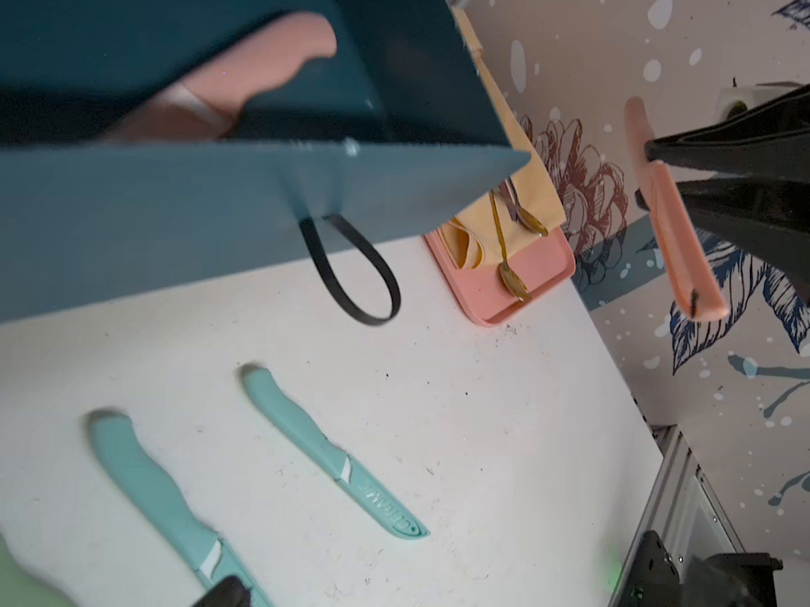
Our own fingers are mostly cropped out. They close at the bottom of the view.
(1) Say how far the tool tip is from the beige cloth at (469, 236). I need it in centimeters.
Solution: 41.2 cm
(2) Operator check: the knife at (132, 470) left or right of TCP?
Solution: left
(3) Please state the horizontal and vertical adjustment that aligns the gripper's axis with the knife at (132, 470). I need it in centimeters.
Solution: left 17.5 cm; down 7.8 cm
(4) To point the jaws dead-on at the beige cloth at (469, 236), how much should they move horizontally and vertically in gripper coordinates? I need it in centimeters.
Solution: right 0.1 cm; down 4.4 cm
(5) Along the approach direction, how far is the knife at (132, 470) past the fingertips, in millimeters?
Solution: 118 mm
